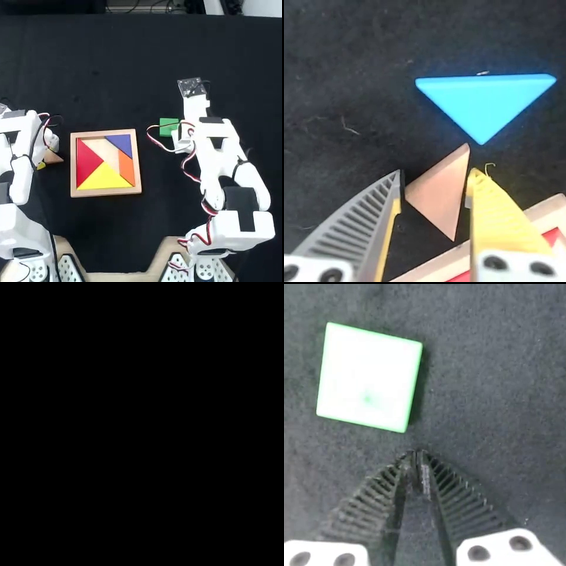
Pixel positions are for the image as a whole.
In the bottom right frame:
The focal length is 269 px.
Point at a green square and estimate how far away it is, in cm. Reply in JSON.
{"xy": [369, 378], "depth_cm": 10.3}
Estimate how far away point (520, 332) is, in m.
0.110
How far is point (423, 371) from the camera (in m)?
0.113
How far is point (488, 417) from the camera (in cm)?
11.8
